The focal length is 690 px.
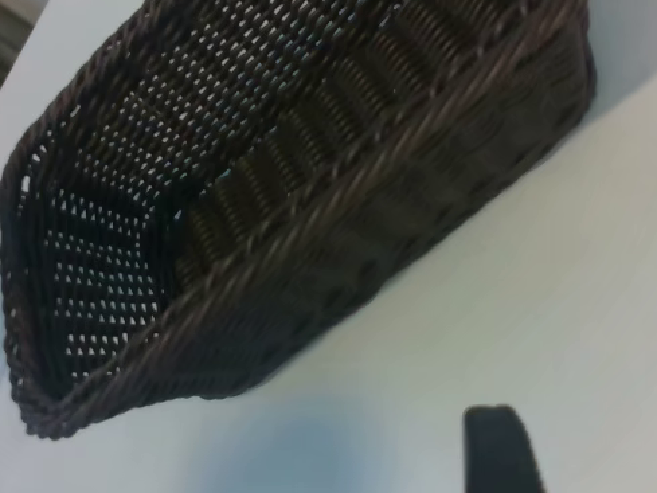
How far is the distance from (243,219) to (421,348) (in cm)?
12.6

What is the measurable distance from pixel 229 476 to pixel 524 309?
0.156 meters

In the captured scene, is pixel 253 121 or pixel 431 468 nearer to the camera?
pixel 431 468

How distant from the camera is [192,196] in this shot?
39.7cm

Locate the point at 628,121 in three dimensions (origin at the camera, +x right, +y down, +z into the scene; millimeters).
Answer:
(123, -52, 285)

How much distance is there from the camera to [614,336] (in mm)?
251

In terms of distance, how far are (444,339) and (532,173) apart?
0.082 meters

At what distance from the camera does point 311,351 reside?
0.327 metres

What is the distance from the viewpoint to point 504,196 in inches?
11.92

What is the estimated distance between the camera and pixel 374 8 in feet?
1.187

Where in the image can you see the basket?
(364, 203)

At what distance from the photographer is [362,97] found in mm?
356

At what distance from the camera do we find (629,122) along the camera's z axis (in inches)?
11.19

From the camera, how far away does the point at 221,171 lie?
393 mm

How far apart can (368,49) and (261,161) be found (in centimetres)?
8.4

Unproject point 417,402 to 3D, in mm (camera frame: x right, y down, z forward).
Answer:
(36, 64, 285)
